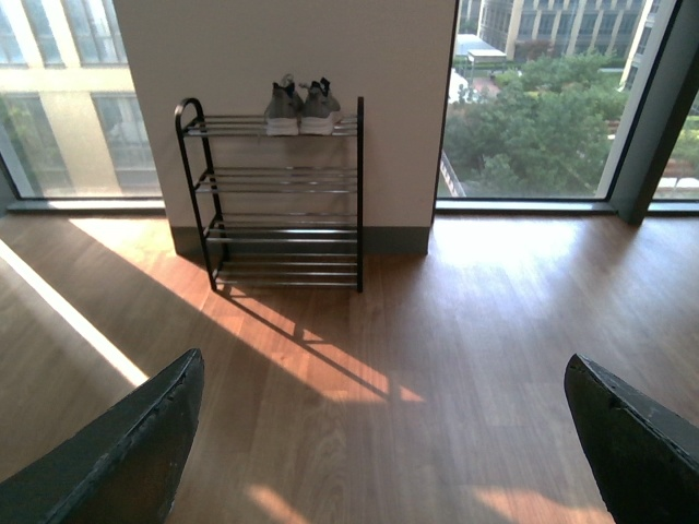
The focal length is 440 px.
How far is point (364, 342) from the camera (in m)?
1.13
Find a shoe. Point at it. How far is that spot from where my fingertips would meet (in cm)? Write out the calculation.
Where the fingertips would meet: at (383, 364), depth ≈ 10.0 cm
Shoe: at (282, 114), depth ≈ 110.8 cm
Forward = object depth − fingertip depth = 110.8 − 10.0 = 100.8 cm
Right of the fingertips ≈ -17.9 cm
Down from the fingertips ≈ -41.4 cm
Distance = √(forward² + right² + down²) = √(100.8² + (-17.9)² + (-41.4)²) = 110.4 cm
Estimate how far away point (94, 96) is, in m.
1.63
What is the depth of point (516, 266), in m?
1.44
